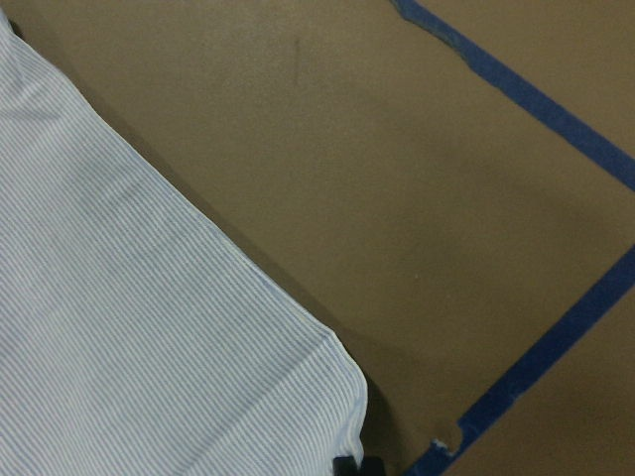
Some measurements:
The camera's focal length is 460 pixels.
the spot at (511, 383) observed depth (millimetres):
180
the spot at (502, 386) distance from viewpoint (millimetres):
181
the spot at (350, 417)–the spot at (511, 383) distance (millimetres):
65
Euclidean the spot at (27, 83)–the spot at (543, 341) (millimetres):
304
